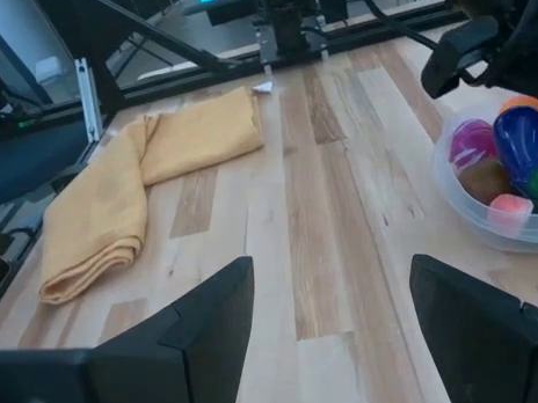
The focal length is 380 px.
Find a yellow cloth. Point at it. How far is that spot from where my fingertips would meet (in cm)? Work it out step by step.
Where the fingertips would meet: at (334, 269), depth ≈ 10.9 cm
Yellow cloth: at (168, 145), depth ≈ 55.2 cm
Forward = object depth − fingertip depth = 55.2 − 10.9 = 44.3 cm
Right of the fingertips ≈ -19.9 cm
Down from the fingertips ≈ -10.6 cm
Distance = √(forward² + right² + down²) = √(44.3² + (-19.9)² + (-10.6)²) = 49.7 cm
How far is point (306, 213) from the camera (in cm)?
39.2
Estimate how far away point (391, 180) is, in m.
0.40
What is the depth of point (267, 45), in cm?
74.1
